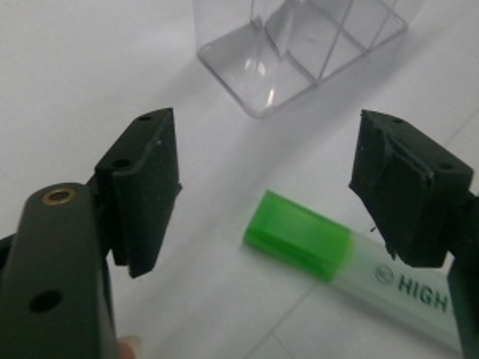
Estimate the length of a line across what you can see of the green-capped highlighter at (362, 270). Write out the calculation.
Physical span ≈ 2.2 cm
Endpoints: (351, 293), (376, 243)
Apparent span = √((376 - 351)² + (293 - 243)²) = 56 px
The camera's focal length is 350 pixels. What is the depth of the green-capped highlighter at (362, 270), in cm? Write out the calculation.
Distance = focal length × physical span / apparent span = 350 × 2.2 / 56 = 13.8 cm
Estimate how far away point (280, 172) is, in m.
0.166
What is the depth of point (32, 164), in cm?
15.9
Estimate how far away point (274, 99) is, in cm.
18.6
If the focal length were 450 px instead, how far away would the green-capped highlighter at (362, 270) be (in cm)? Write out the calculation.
Distance = focal length × physical span / apparent span = 450 × 2.2 / 56 = 17.7 cm
